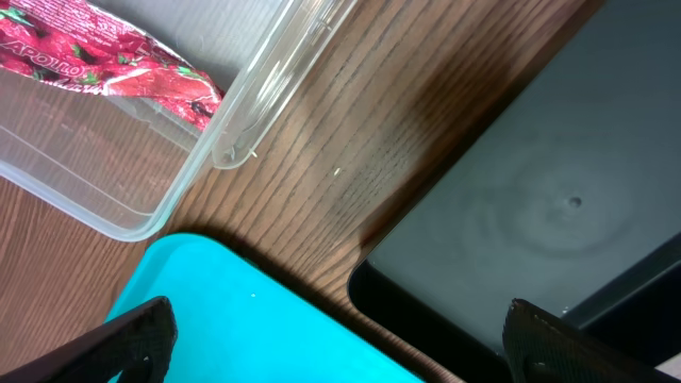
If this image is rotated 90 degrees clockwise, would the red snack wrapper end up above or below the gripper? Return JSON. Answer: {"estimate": "above"}
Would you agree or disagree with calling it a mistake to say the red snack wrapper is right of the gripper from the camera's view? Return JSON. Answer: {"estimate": "agree"}
